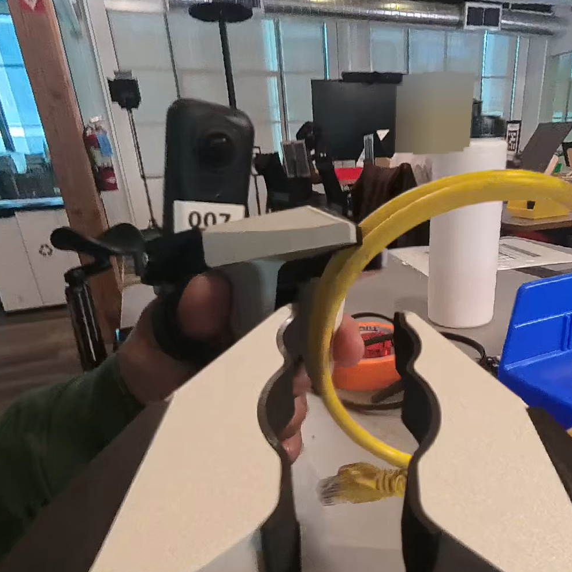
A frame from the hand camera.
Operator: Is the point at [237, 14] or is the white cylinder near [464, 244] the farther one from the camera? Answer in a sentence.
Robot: It would be the point at [237, 14].
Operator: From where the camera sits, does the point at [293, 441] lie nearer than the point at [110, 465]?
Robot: Nope.
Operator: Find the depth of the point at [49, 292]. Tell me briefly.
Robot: Somewhere near 390.1 cm.
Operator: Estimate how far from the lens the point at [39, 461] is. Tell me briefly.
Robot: 26.2 cm, roughly.
